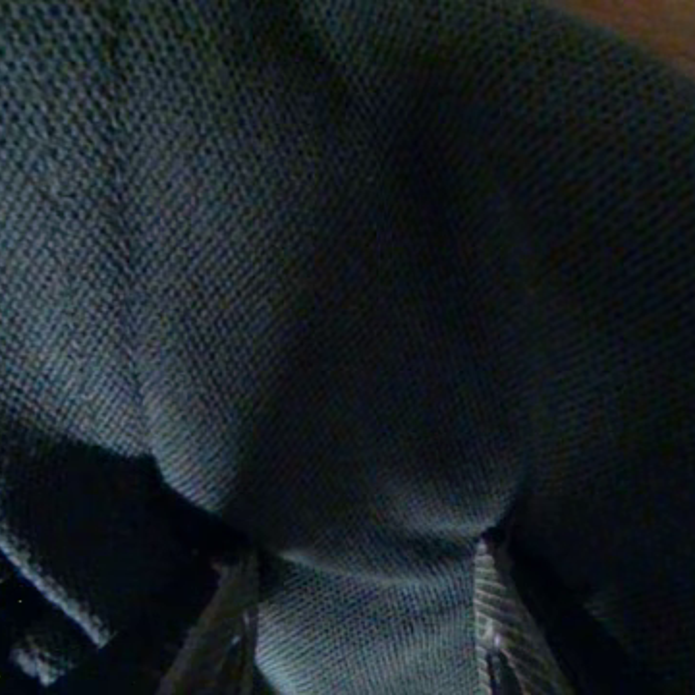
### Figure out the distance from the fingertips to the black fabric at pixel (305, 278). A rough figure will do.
5 cm, roughly.

